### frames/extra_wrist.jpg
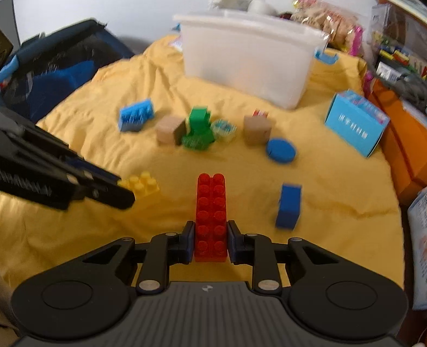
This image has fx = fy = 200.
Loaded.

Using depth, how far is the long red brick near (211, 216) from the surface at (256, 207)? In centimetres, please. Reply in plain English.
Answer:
Just about 7.5 cm.
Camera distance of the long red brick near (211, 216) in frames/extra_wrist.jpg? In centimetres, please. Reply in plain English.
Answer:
Close to 13.3 cm.
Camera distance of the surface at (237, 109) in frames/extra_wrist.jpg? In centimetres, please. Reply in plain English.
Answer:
Maybe 30.4 cm.
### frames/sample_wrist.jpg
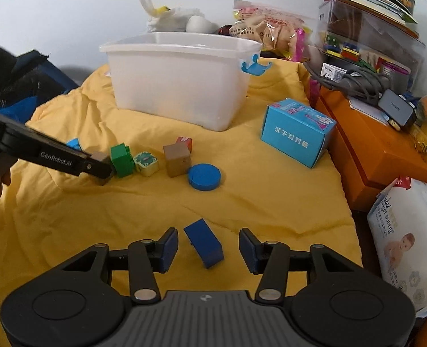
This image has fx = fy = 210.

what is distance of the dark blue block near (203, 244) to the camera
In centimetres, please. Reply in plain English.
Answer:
Somewhere near 16.0 cm.
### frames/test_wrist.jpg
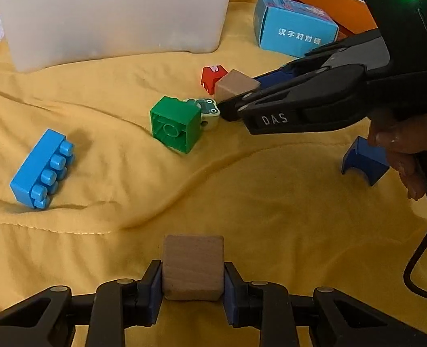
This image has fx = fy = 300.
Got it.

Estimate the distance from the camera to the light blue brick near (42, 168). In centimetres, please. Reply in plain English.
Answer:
It's roughly 16.2 cm from the lens.
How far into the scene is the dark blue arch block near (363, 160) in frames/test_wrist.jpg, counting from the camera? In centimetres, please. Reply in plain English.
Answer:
It's roughly 21.6 cm from the lens.
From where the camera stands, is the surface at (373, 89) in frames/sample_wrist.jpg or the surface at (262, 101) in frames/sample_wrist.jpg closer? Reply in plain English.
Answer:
The surface at (373, 89) in frames/sample_wrist.jpg is closest.
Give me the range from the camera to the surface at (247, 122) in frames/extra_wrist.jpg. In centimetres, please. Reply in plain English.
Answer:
The camera is 24.5 cm from the surface at (247, 122) in frames/extra_wrist.jpg.
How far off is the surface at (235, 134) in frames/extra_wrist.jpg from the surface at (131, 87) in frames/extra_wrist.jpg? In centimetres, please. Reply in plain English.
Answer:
Estimated: 22.3 cm.
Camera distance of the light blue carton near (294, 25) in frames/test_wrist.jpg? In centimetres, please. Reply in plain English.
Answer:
33.8 cm, roughly.
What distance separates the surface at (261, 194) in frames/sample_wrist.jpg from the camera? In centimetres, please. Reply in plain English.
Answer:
Roughly 24.1 cm.
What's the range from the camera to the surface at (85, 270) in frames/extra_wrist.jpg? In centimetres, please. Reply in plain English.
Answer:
Somewhere near 5.3 cm.
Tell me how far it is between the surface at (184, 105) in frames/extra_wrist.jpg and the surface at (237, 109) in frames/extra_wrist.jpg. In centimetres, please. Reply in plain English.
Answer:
Just about 8.3 cm.
